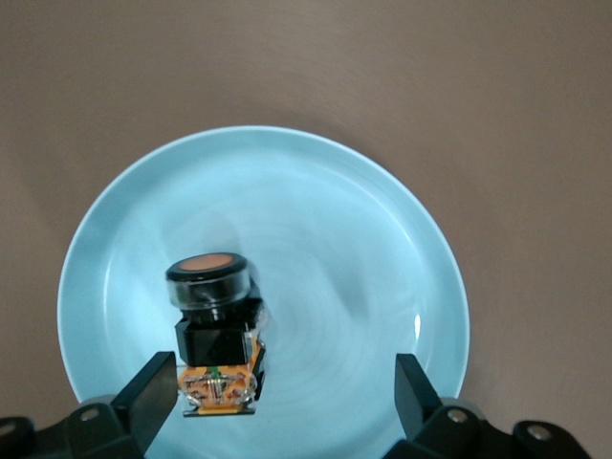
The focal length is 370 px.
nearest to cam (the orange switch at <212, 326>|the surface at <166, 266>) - the orange switch at <212, 326>
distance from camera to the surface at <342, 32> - 16 centimeters
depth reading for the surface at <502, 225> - 17 centimeters
